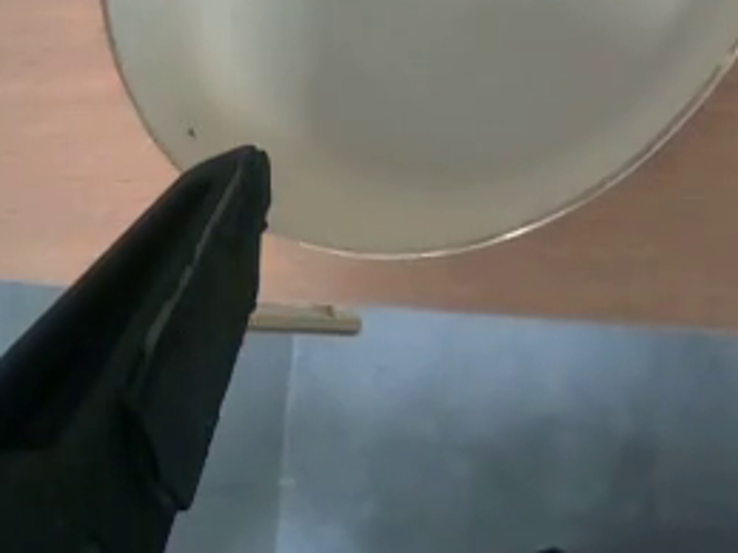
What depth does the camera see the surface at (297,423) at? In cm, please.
It's roughly 104.9 cm from the lens.

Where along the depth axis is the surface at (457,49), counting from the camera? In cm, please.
Estimated at 20.5 cm.

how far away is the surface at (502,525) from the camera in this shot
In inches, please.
Roughly 37.1 in.

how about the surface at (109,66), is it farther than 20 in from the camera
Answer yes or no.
no

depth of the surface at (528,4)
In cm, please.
It's roughly 19.9 cm from the lens.

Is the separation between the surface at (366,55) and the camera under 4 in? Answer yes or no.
no

